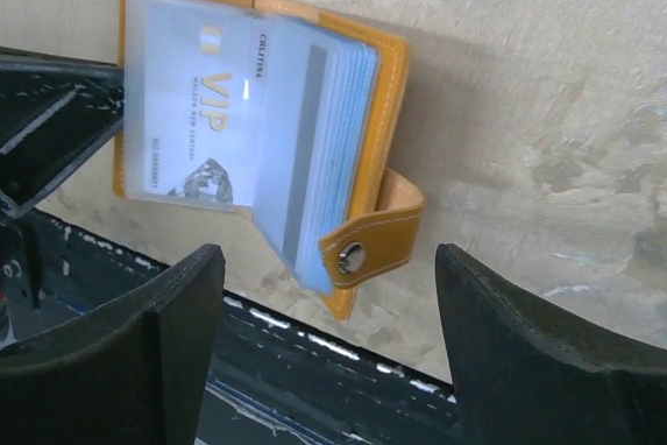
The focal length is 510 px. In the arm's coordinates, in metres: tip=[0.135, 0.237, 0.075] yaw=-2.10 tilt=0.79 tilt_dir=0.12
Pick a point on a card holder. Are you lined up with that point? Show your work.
Card holder: at (367, 247)
Spot straight below the gripper: (334, 250)
Gap right in the image ≈ 0.005 m
Gap up in the image ≈ -0.002 m
Image right, in the arm's axes = (cos(yaw), sin(yaw)) = (cos(-2.10), sin(-2.10)) = (-0.505, -0.863)
Image up, in the arm's axes = (-sin(yaw), cos(yaw)) = (0.863, -0.505)
Move = gap right × image right + gap up × image up = 0.005 × (-0.505, -0.863) + (-0.002) × (0.863, -0.505) = (-0.004, -0.003) m
Goal = tip + move = (0.135, 0.237) + (-0.004, -0.003) = (0.131, 0.234) m
Distance to move = √((-0.004)² + (-0.003)²) = 0.005 m
Lined up (within 0.02 m)? 0.005 < 0.02, so yes
